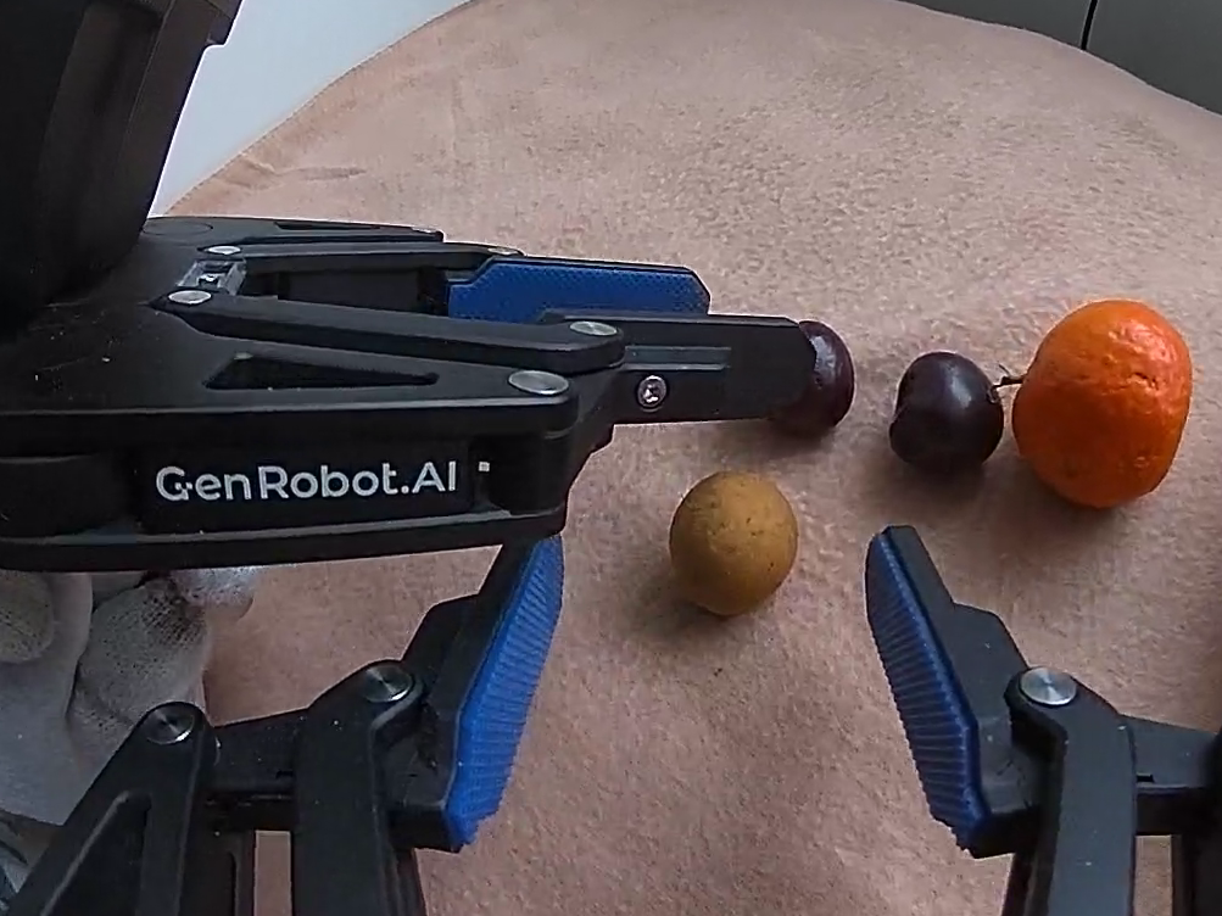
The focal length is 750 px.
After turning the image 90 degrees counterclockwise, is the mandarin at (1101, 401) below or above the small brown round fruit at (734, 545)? above
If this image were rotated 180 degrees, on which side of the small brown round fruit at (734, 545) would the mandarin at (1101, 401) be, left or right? left
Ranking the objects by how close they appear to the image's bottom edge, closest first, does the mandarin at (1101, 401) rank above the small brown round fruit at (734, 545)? no
